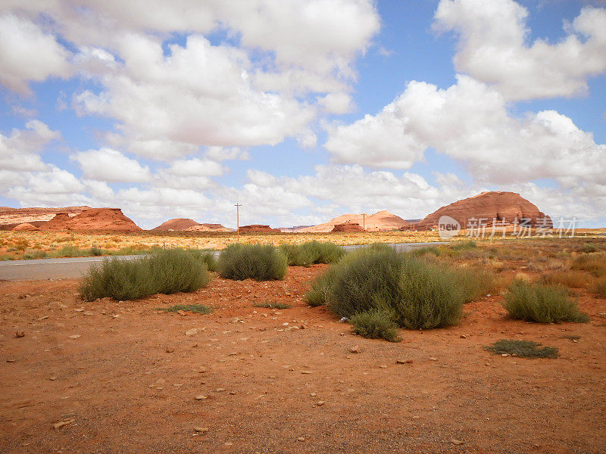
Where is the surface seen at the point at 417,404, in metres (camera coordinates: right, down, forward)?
(1.18, 1.85, 4.38)

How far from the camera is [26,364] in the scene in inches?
240

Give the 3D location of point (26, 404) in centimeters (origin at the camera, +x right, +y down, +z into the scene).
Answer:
(-299, 192, 454)

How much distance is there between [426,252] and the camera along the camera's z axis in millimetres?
24953

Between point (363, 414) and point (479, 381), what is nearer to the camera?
point (363, 414)

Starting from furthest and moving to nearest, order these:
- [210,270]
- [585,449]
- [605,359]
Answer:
1. [210,270]
2. [605,359]
3. [585,449]

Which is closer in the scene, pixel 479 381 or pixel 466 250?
pixel 479 381

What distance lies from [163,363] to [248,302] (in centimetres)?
568

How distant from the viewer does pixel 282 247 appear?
2150 cm

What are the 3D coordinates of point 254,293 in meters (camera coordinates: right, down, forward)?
(-1.50, 2.06, 12.93)

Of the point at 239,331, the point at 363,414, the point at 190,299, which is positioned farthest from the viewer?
the point at 190,299

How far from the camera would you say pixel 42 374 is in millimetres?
5598

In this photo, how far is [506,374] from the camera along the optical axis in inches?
217

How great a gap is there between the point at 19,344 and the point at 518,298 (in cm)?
995

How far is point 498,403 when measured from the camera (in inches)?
174

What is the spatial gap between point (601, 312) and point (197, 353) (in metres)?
9.52

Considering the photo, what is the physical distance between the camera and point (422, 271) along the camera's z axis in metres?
9.10

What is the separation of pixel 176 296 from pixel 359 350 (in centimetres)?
717

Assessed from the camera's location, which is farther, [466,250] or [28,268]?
[466,250]

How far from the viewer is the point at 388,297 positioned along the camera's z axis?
8.90m

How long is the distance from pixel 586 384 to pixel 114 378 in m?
5.81

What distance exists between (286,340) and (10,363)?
13.5 feet

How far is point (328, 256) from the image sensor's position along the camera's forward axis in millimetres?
22109
